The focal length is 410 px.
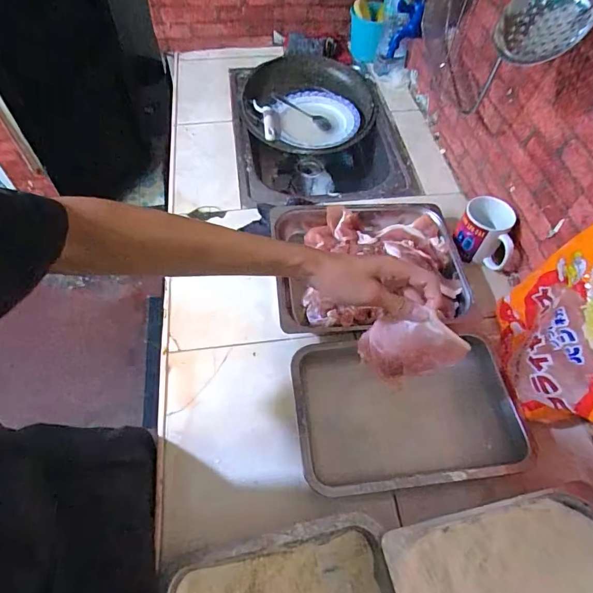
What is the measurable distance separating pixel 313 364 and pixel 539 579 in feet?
1.153

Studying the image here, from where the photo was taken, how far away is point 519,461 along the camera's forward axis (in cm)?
52.4

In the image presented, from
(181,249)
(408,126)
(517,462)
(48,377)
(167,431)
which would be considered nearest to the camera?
(181,249)

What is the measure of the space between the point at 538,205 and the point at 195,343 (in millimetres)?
591

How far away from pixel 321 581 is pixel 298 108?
0.974m

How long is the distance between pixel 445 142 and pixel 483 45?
0.673ft

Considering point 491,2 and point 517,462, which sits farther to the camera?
point 491,2

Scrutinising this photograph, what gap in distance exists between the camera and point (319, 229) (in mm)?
764

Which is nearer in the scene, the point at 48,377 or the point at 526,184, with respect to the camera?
the point at 526,184

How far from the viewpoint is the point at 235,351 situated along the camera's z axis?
0.651 metres

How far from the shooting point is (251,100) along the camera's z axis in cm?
102.5

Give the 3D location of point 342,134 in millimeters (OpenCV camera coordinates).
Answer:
(114, -405, 1022)

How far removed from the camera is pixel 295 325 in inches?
23.92

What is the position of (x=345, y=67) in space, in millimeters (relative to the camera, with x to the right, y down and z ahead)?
(135, -625, 1120)

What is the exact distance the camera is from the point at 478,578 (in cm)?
44.6

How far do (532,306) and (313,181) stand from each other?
65.8cm

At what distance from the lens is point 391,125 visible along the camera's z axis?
1.001m

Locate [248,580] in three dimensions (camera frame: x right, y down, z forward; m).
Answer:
(-0.055, 0.326, 0.471)

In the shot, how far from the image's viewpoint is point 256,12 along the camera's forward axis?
1121 mm

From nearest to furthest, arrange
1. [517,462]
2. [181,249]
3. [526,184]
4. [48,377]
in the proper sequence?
1. [181,249]
2. [517,462]
3. [526,184]
4. [48,377]

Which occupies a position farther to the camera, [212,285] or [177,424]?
[212,285]

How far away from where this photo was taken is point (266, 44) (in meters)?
1.163

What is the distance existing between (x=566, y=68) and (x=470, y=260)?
0.313m
